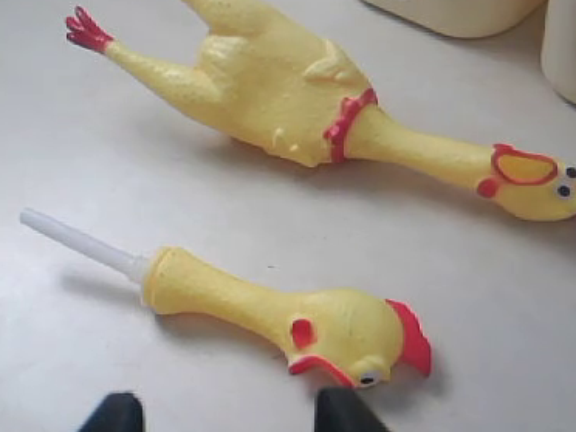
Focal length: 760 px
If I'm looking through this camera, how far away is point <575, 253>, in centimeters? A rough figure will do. ~46 centimeters.
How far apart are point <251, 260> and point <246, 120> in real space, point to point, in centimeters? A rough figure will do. ~10 centimeters.
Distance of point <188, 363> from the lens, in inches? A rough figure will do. ~17 inches.
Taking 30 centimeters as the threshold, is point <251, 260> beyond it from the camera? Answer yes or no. Yes.
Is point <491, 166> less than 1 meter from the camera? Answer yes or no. Yes.
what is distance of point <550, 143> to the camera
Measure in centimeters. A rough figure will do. ~52 centimeters.
